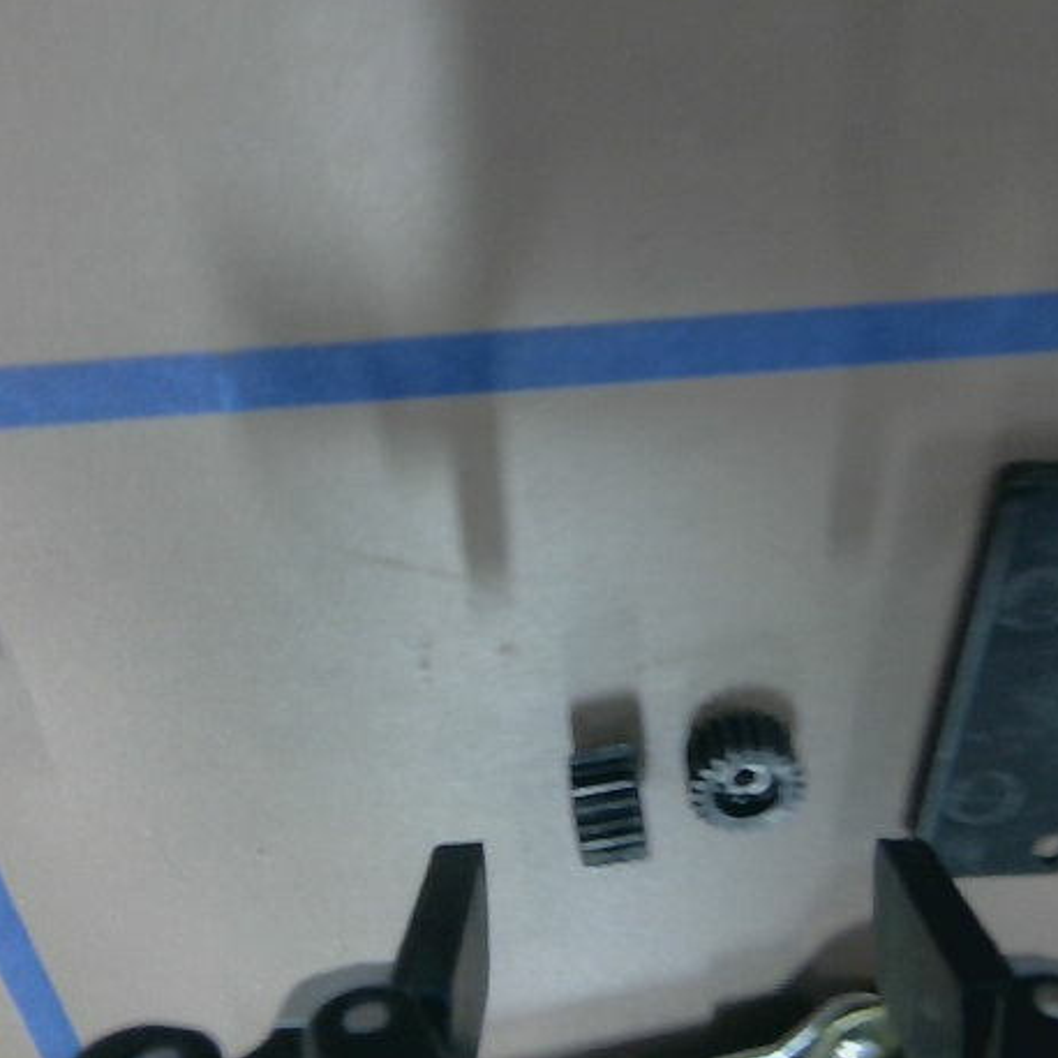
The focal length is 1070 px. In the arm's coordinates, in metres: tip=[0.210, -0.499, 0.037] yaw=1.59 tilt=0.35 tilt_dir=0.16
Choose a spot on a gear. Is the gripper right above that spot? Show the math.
Gear: pixel (744, 779)
Going straight down, the gripper lands at: (649, 710)
Error right in the picture ≈ 0.018 m
Error up in the picture ≈ -0.013 m
Picture right, in the arm's axes = (cos(yaw), sin(yaw)) = (cos(1.59), sin(1.59)) = (-0.019, 1.000)
Picture up, in the arm's axes = (-sin(yaw), cos(yaw)) = (-1.000, -0.019)
Move = error right * picture right + error up * picture up = 0.018 * (-0.019, 1.000) + (-0.013) * (-1.000, -0.019) = (0.013, 0.018) m
Goal = tip + move = (0.210, -0.499) + (0.013, 0.018) = (0.223, -0.481) m
Length of the move = sqrt(0.013^2 + 0.018^2) = 0.022 m
Lined up (within 0.02 m)? 0.022 >= 0.02, so no
